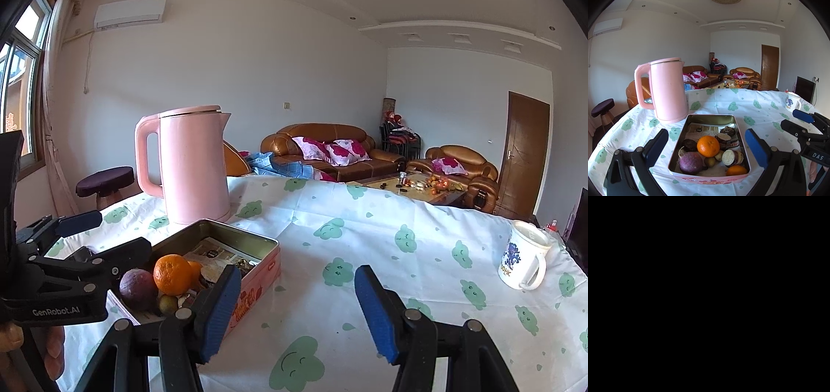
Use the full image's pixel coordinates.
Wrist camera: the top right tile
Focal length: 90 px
Guess how far the wooden door at (770, 66) is from the lens.
(A) 9.0 m
(B) 3.2 m
(C) 5.4 m
Answer:
(B)
Length of the straight line joining the wooden door at (770, 66) and pixel (750, 49)?
(A) 1.2 m
(B) 0.7 m
(C) 0.4 m
Answer:
(A)
What's the length of the vector from pixel (758, 121) to pixel (731, 54)?
(A) 8.0 m
(B) 4.5 m
Answer:
(B)
